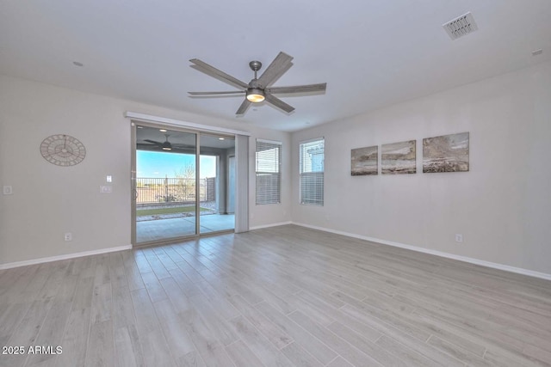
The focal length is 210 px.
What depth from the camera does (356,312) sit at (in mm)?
2105

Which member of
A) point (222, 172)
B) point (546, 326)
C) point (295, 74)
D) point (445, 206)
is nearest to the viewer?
point (546, 326)

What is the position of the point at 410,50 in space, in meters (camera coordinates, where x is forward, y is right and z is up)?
(2.52, 1.58, 1.57)

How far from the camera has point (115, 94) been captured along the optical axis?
3.78 metres

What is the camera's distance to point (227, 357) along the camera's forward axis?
5.11ft

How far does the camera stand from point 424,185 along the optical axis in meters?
3.89

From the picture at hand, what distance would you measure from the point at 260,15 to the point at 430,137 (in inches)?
137

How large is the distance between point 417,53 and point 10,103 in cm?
566

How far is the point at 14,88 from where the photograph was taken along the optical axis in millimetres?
3189

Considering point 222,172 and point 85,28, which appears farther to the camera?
point 222,172

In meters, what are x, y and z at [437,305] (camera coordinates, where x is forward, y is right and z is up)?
(2.22, 1.68, -1.26)

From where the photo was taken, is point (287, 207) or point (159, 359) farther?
point (287, 207)

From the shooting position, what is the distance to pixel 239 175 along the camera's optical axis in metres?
5.45

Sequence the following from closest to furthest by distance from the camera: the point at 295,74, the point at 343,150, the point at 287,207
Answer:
the point at 295,74, the point at 343,150, the point at 287,207

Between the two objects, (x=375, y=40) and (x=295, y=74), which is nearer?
(x=375, y=40)

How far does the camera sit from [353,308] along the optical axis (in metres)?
2.18

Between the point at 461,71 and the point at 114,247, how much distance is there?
20.6 ft

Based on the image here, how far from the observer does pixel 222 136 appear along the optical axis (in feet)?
17.7

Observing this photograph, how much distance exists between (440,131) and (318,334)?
12.4 feet

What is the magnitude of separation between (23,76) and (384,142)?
616 centimetres

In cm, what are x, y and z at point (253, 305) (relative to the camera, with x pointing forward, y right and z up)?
(222, -23, -126)

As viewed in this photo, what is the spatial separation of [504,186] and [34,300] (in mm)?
6062

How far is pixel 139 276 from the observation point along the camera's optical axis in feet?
9.49
